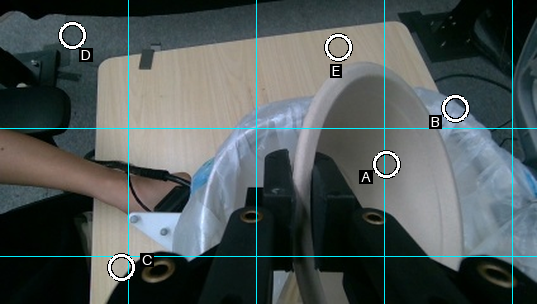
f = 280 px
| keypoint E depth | 52.8 centimeters |
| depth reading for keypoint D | 134.7 centimeters |
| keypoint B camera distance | 19.7 centimeters |
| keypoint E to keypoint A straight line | 40.6 centimeters |
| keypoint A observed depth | 18.5 centimeters |
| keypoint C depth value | 37.3 centimeters |
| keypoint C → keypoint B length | 42.4 centimeters |
